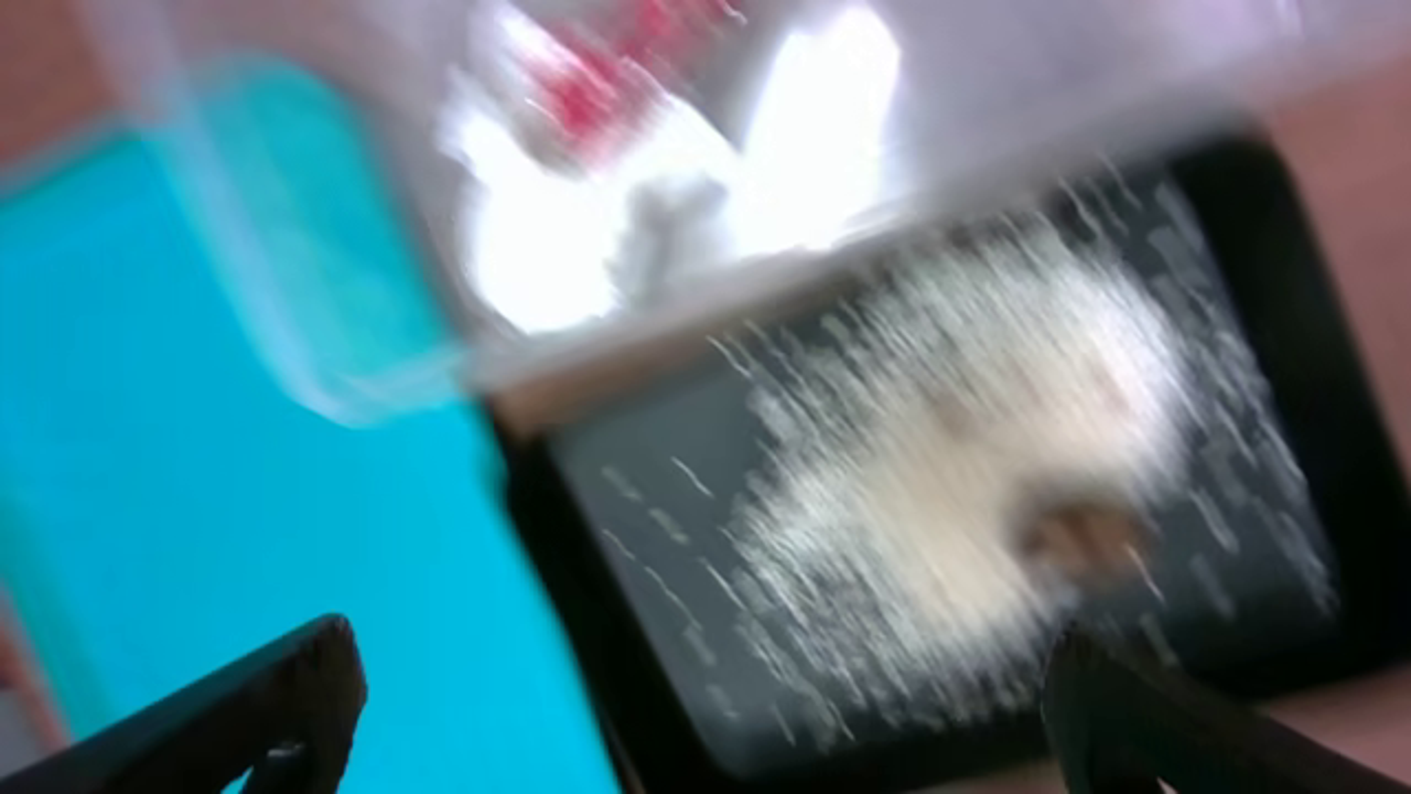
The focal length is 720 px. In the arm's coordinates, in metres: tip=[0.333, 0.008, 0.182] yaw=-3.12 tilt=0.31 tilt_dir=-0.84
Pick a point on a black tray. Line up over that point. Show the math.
Black tray: pixel (1231, 177)
Going straight down, the gripper lands at: (804, 393)
Error right in the picture ≈ 0.135 m
Error up in the picture ≈ 0.078 m
Picture right, in the arm's axes = (cos(yaw), sin(yaw)) = (cos(-3.12), sin(-3.12)) = (-1.000, -0.022)
Picture up, in the arm's axes = (-sin(yaw), cos(yaw)) = (0.022, -1.000)
Move = error right × picture right + error up × picture up = 0.135 × (-1.000, -0.022) + 0.078 × (0.022, -1.000) = (-0.133, -0.081) m
New position = tip + move = (0.333, 0.008) + (-0.133, -0.081) = (0.200, -0.073) m
Length of the move = √((-0.133)² + (-0.081)²) = 0.156 m
Lined up to begin with (within 0.02 m)? 0.156 ≥ 0.02, so no
